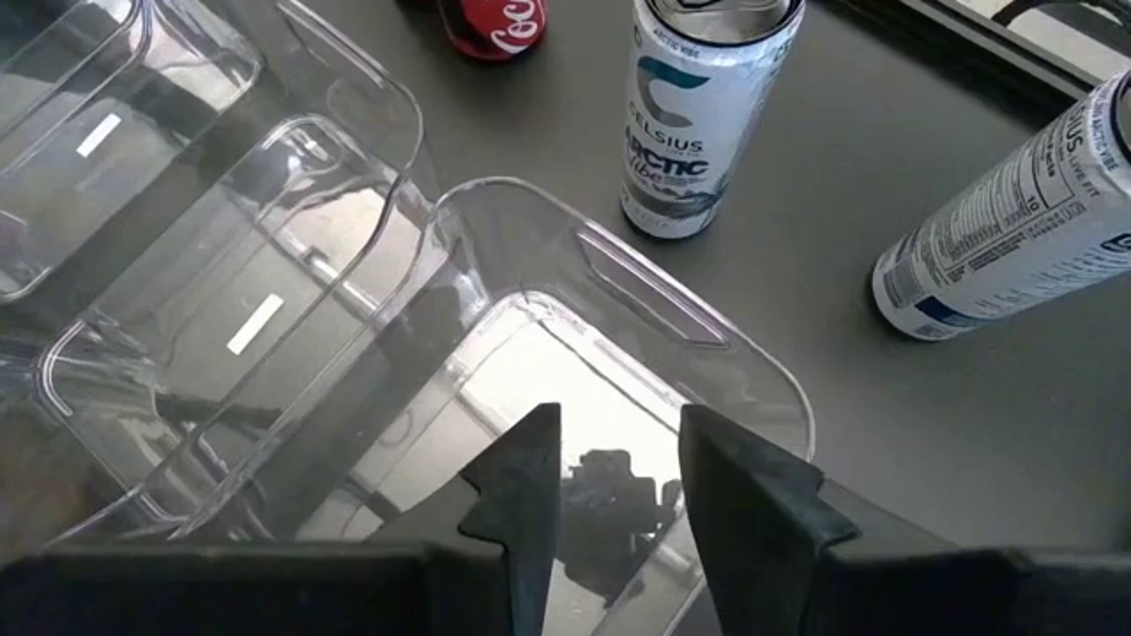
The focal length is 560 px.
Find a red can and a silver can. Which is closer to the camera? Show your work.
Red can: pixel (497, 27), depth ≈ 32.7 cm
Silver can: pixel (1027, 239), depth ≈ 19.6 cm
Compare the depths: 19.6 < 32.7
Answer: silver can
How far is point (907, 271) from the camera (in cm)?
26.5
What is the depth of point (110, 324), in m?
0.325
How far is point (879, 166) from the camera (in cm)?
32.5
